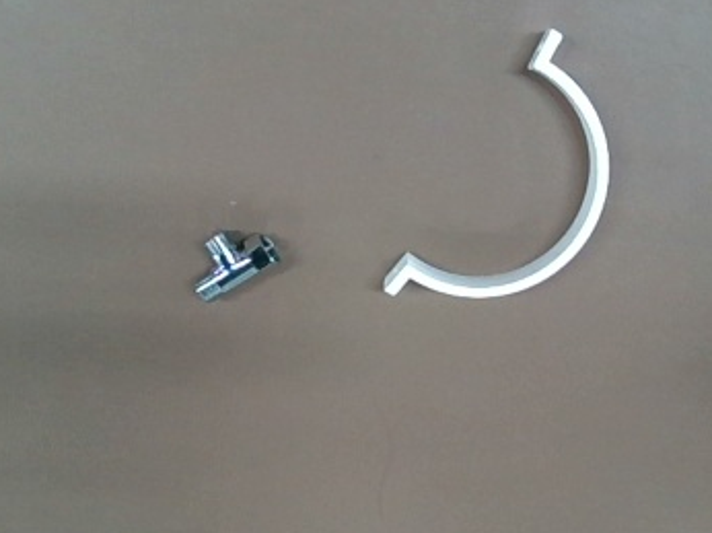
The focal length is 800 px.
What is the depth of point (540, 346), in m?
0.550
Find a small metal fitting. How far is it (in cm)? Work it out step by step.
Pixel: (237, 260)
Edge pixels: (214, 234), (243, 281)
Apparent size = √((243 − 214)² + (281 − 234)²) = 55 px
Real size ≈ 3.6 cm
Depth = focal length × real size ÷ apparent size = 800 × 3.6 ÷ 55 = 52.4 cm
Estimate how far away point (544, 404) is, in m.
0.561
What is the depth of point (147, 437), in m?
0.575
